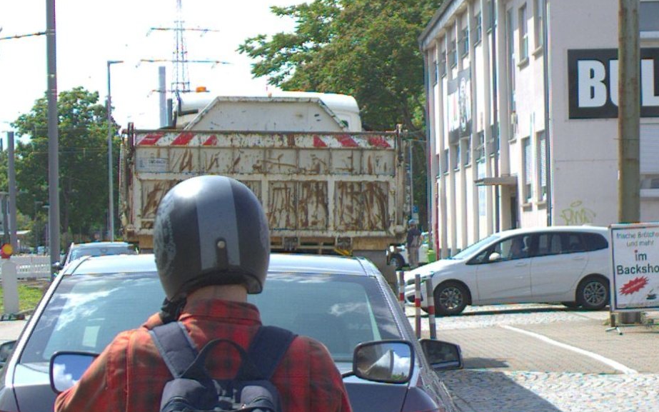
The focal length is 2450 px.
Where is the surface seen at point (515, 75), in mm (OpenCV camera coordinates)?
(4793, -3357, 63399)

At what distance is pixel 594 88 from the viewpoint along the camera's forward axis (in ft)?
163

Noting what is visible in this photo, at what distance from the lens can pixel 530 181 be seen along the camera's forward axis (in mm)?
59429

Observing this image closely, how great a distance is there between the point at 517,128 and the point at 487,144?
28.4 ft

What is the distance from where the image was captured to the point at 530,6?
5943 centimetres

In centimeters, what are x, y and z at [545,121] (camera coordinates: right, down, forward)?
(492, -192, 5572)

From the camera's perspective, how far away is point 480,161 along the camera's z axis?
76738mm

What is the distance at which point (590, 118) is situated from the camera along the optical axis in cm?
4964

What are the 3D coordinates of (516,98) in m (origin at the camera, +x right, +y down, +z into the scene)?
(4.56, -2.61, 59.68)

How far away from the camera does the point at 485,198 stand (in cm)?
7239

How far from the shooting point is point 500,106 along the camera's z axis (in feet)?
223

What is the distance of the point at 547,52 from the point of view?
55924mm

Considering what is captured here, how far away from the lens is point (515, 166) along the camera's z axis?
6364 cm

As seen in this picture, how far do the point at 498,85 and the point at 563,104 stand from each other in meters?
16.3
